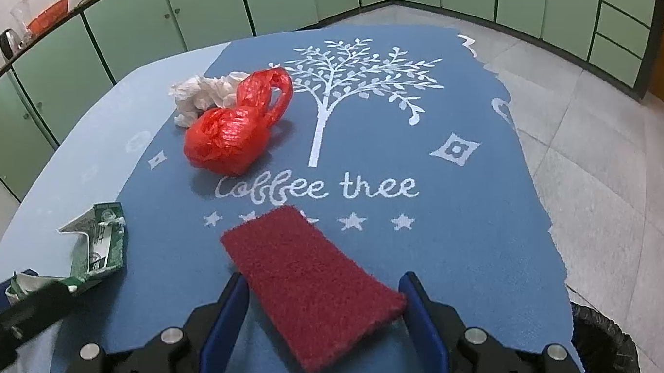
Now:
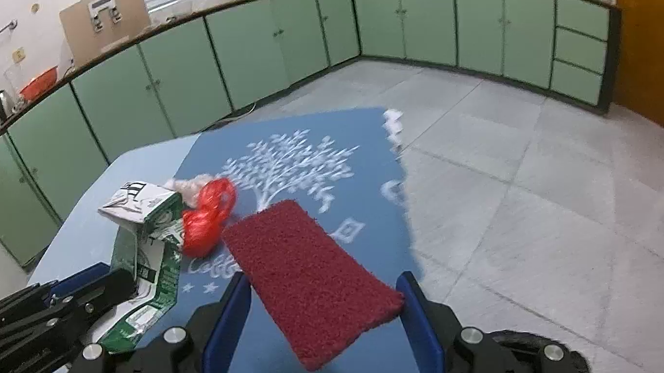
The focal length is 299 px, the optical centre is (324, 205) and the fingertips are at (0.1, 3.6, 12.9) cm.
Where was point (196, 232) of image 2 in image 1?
[233, 136]
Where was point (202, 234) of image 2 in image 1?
[242, 139]
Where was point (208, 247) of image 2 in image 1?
[248, 159]
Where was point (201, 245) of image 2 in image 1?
[239, 155]
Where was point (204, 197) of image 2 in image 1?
[246, 90]
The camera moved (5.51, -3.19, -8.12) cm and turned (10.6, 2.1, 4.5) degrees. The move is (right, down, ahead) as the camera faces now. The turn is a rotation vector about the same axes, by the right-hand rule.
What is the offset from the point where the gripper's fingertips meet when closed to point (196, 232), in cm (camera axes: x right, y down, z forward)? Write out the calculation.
Match in image 1: (233, 136)
Lens distortion: too large to triangulate
Estimated depth ≈ 26.4 cm
Right of the camera ≈ -12.1 cm
Down from the camera ≈ 2.6 cm
Offset = (right, down, depth) − fingertips = (-12.1, 2.6, 26.4) − (0.1, 3.6, 12.9) = (-12.2, -1.0, 13.5) cm
Between the fingers? no
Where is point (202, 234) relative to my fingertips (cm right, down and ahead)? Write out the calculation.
Match in image 1: (242, 139)
Lens distortion: too large to triangulate
Estimated depth ≈ 26.6 cm
Right of the camera ≈ -11.6 cm
Down from the camera ≈ 2.8 cm
Offset = (right, down, depth) − fingertips = (-11.6, 2.8, 26.6) − (0.1, 3.6, 12.9) = (-11.7, -0.8, 13.7) cm
Between the fingers? no
